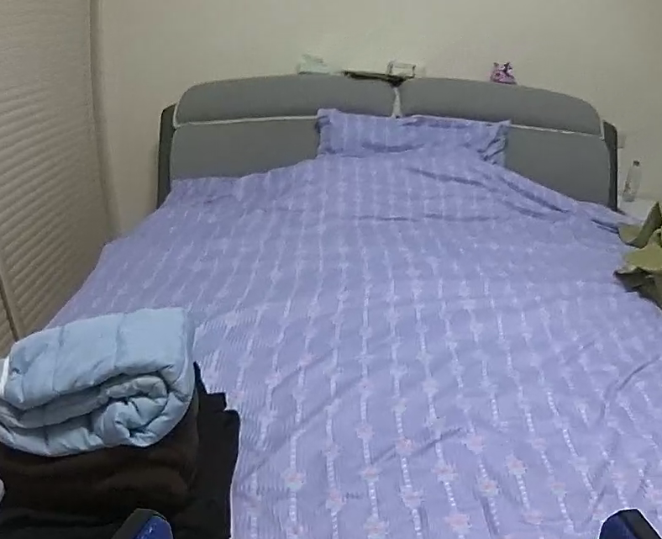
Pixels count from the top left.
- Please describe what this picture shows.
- The picture shows a bed with a purple patterned cover, a matching pillow and a grey headboard, with folded fabric items stacked at the lower left.
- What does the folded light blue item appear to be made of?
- Quilted, padded fabric
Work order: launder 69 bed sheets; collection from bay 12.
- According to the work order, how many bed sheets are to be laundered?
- The work order states that 69 bed sheets are to be laundered.
- Depth estimate for the bed @ 434,385, please. [meters]
- 0.79 m
- How far away from the viewer does the grey headboard @ 365,96 sit (meters)?
- 2.00 m
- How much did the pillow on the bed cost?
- The photo does not show what the pillow cost, so I cannot tell.
